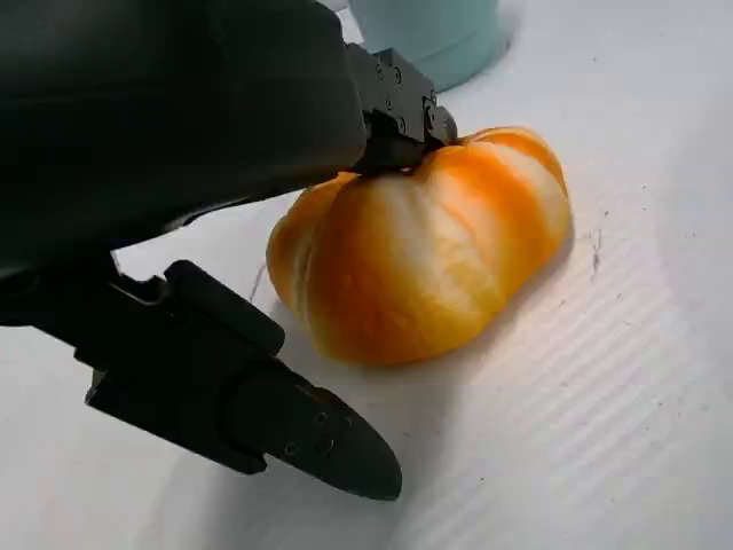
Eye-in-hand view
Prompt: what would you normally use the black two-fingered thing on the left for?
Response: it's a robot gripper, used for grabbing and picking things up.

Prompt: What is the Euclidean distance between the spot at pixel (21, 525) and the spot at pixel (451, 455)? (in inches) No need to be exact.
Response: approx. 6 inches

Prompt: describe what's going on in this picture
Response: a black robot gripper is reaching in from the left over a white surface, with its fingers open around a golden-brown bread roll. the roll may be real or a toy. part of a pale teal container shows at the top.

Prompt: What is the direct line distance between the bread near (424, 245) and the spot at pixel (695, 521)? (in inches) No need to be exact.
Response: approx. 3 inches

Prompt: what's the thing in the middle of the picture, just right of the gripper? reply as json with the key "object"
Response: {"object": "bread roll"}

